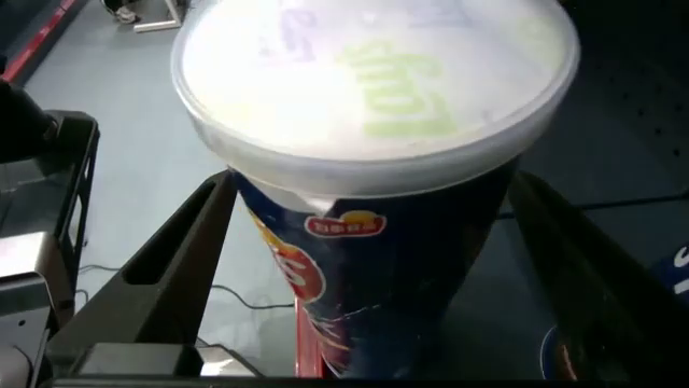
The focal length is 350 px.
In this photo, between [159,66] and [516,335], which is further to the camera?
[159,66]

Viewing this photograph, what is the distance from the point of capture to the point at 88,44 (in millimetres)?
2335

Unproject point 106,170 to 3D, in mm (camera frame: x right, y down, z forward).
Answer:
(-1050, -108, 1564)

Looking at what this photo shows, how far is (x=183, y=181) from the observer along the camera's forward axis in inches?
56.37

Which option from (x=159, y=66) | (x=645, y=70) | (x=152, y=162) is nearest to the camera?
(x=645, y=70)

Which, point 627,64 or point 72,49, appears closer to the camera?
point 627,64

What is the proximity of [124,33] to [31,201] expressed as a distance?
95.83 inches

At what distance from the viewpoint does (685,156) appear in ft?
0.915

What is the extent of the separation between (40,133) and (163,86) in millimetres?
1597

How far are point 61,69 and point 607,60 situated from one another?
2.839 meters

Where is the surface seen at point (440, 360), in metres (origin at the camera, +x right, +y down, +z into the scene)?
(0.062, 0.104, 0.222)

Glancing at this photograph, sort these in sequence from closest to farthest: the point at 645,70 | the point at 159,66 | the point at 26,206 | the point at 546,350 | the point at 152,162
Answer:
the point at 546,350 → the point at 645,70 → the point at 26,206 → the point at 152,162 → the point at 159,66

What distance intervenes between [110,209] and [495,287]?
1.576 meters

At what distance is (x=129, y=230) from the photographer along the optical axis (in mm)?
1346

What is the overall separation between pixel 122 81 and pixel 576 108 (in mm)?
2259

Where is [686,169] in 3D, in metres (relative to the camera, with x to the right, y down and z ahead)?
(0.272, -0.020, 0.277)

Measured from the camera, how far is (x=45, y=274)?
36.4 centimetres

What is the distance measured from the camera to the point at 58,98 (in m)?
1.986

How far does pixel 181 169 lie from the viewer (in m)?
1.472

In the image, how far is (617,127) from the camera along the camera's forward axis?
1.075ft

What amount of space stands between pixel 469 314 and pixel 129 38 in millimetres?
2718

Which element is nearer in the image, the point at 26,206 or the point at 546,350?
the point at 546,350

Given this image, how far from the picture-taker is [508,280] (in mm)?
249
